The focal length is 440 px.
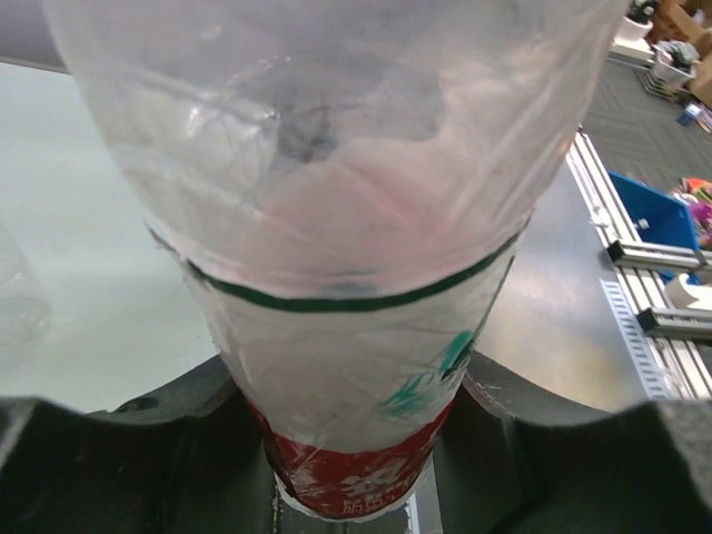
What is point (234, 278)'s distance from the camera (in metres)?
0.060

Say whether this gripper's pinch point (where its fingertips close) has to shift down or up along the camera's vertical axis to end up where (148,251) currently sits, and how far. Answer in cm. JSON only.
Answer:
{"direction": "up", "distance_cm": 3.8}

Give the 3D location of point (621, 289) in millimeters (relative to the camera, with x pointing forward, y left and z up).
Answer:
(652, -395, -29)

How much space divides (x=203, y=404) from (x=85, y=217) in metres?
0.509

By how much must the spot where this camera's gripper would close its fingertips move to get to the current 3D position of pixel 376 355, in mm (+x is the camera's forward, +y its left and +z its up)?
(-83, -4, 5)

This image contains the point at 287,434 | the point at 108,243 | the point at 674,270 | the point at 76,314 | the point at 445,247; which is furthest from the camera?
the point at 674,270

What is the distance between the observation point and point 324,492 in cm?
9.6

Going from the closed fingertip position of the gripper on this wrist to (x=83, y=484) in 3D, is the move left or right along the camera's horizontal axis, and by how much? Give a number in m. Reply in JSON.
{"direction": "left", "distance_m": 0.026}

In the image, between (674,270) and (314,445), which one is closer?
(314,445)

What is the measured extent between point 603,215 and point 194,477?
821 mm

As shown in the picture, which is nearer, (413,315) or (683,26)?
(413,315)

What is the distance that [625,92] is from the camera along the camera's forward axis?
2.853 meters

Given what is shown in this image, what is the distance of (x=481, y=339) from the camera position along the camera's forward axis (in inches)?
21.06

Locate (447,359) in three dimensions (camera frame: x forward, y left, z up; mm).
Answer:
(74, -15, -15)

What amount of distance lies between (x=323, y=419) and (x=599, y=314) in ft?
2.096

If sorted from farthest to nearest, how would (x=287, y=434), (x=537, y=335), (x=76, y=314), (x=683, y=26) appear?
(x=683, y=26) → (x=537, y=335) → (x=76, y=314) → (x=287, y=434)

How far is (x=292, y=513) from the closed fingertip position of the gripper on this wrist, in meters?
0.310

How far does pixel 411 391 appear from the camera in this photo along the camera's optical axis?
7.4cm

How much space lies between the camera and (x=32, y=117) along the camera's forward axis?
543 mm

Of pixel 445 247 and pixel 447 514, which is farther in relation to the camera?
pixel 447 514

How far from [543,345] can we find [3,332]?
1.937 ft

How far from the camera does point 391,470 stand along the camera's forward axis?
0.304 feet

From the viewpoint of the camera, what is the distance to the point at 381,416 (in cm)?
7.6

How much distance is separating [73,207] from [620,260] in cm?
75.5

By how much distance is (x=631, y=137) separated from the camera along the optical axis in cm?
251.5

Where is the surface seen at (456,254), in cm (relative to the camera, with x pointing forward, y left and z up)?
(6.1, -1.4, 0.2)

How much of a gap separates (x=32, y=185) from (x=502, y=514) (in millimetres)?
596
